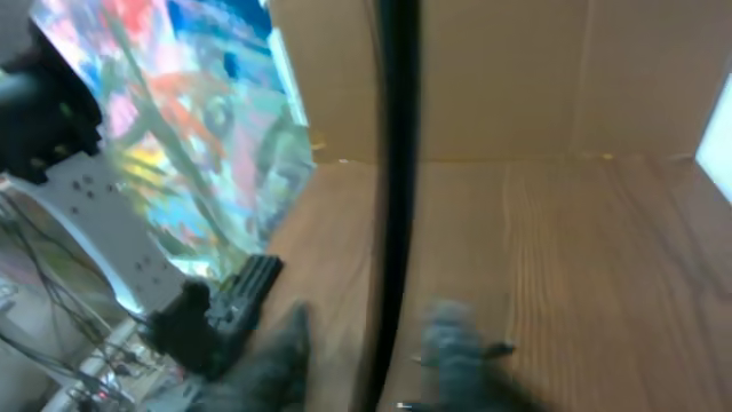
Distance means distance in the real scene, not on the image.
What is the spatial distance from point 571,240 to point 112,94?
1.220m

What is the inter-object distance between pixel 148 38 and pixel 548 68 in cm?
92.2

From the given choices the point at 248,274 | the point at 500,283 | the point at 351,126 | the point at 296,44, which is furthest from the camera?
the point at 351,126

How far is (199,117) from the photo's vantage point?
1023 mm

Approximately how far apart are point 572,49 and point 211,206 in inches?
42.98

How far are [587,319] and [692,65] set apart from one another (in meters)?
0.496

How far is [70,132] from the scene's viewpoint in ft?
1.111

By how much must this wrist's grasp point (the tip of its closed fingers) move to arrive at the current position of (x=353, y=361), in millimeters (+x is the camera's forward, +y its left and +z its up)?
(419, 12, -183)

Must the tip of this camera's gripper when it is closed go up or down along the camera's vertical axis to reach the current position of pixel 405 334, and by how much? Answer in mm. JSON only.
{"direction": "down", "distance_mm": 152}

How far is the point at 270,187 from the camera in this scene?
43.56 inches

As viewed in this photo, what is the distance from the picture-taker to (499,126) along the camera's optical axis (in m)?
0.789

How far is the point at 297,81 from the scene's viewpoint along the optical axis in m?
0.853

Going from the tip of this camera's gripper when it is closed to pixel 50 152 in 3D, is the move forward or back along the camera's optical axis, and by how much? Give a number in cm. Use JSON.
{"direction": "forward", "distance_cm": 23.3}

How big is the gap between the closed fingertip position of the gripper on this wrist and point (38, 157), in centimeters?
36.9

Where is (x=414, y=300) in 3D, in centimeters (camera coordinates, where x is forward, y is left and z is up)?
(57.4, -8.0, -14.9)

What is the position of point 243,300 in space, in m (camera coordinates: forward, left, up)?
(0.612, 0.198, -0.159)

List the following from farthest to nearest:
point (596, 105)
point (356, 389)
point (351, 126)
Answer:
point (351, 126), point (596, 105), point (356, 389)

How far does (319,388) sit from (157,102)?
91.6cm

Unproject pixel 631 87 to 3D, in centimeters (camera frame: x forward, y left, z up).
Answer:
(67.9, -49.7, 21.5)

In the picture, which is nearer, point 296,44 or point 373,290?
point 373,290

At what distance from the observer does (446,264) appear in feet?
2.030

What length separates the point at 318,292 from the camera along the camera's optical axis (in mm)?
627

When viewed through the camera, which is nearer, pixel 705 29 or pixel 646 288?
pixel 646 288

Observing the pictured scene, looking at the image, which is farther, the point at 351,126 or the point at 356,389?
the point at 351,126

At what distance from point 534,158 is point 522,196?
0.139m

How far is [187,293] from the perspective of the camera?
46.4cm

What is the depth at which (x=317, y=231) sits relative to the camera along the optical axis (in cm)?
75.7
